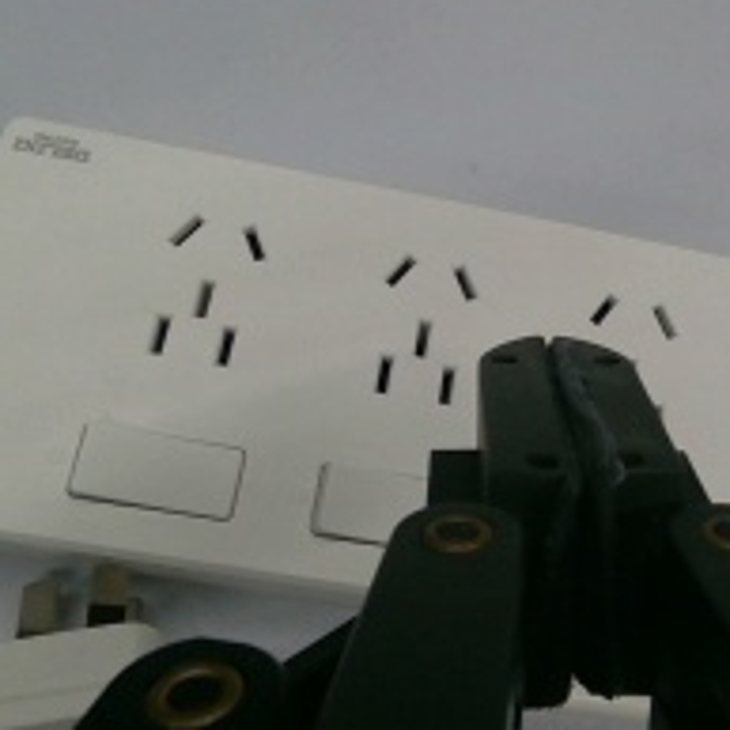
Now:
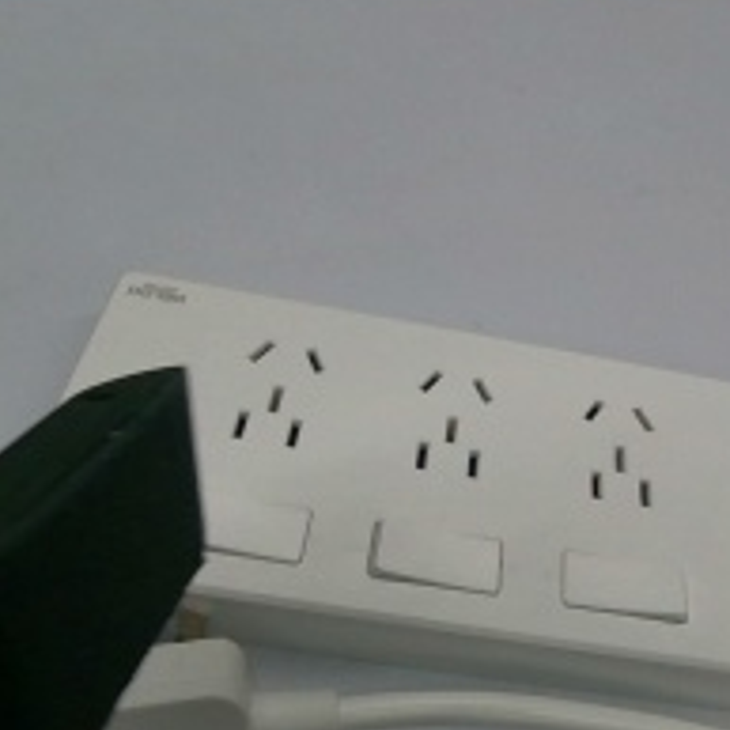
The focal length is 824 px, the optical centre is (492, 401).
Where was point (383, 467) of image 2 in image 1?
[336, 390]
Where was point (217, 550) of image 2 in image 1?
[132, 504]
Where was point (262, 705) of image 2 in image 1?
hidden
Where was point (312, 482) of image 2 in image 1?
[246, 412]
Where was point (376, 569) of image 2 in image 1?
[320, 526]
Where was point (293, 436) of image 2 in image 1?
[224, 351]
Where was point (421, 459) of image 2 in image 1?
[383, 379]
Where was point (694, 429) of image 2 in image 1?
[726, 335]
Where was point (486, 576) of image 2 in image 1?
hidden
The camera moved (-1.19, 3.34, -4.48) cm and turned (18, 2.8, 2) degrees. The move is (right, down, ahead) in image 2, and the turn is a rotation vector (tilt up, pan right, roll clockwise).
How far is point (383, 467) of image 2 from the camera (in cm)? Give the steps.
Same point in image 1: (336, 390)
Lens distortion: small
Corrected for the turn = (336, 390) rotated by (-18, -2.8, -2) degrees = (289, 665)
Parallax in y = 665 - 467 = 198 px
Pixels from centre = 665 - 401 = 264 px
Depth = (focal length * move down - pixels from centre * move ahead) / parallax = (824 * 3.34 - 264 * (-4.48)) / 198 = (2752.16 - (-1182.72)) / 198 = 3934.88 / 198 = 19.9 cm
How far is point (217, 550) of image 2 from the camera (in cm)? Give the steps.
Same point in image 1: (132, 504)
Lens distortion: small
Corrected for the turn = (132, 504) rotated by (-18, -2.8, -2) degrees = (53, 809)
Parallax in y = 809 - 550 = 259 px
Pixels from centre = 809 - 401 = 408 px
Depth = (focal length * move down - pixels from centre * move ahead) / parallax = (824 * 3.34 - 408 * (-4.48)) / 259 = (2752.16 - (-1827.84)) / 259 = 4580 / 259 = 17.7 cm
